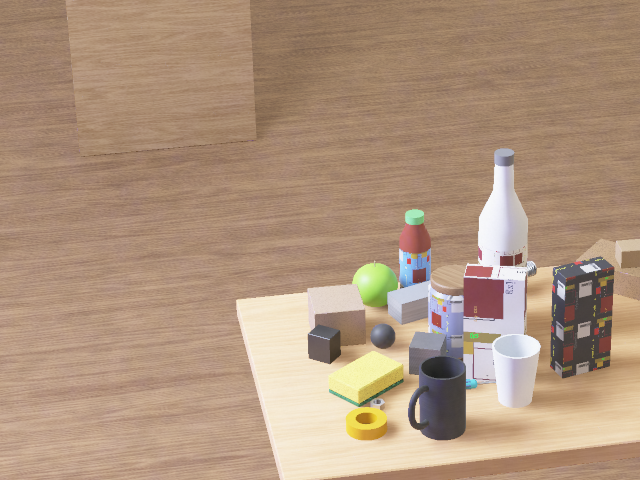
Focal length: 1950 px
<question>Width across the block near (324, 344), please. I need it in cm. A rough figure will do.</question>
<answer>5</answer>
